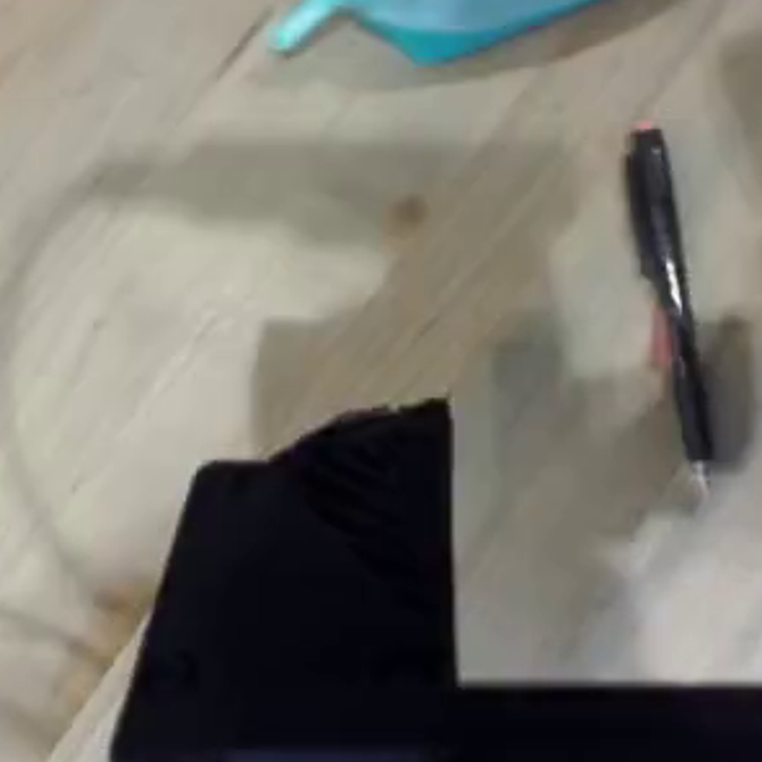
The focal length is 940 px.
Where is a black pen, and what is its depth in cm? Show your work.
Pixel: (652, 195)
Edge pixels: (640, 125), (696, 477)
Size in pixels = √((696 - 640)² + (477 - 125)²) = 356 px
True size ≈ 13.6 cm
Distance = focal length × true size / size in pixels = 940 × 13.6 / 356 = 35.9 cm
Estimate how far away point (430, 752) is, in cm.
9.4
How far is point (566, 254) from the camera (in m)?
0.357
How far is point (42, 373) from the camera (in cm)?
33.3
